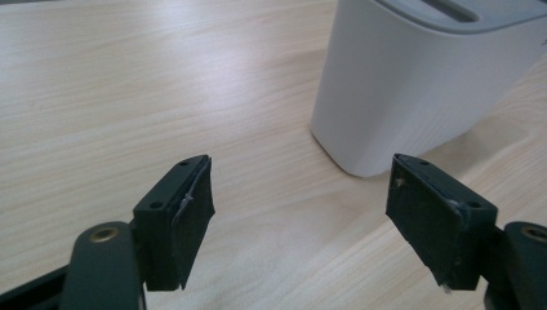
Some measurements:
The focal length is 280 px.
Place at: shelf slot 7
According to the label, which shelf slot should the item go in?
Slot 7
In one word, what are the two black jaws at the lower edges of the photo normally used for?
Gripping
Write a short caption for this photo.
Open gripper above a wooden surface
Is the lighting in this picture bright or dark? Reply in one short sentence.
The scene is brightly lit, with a soft sheen on the surface.
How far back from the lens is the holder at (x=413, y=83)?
5.4 in
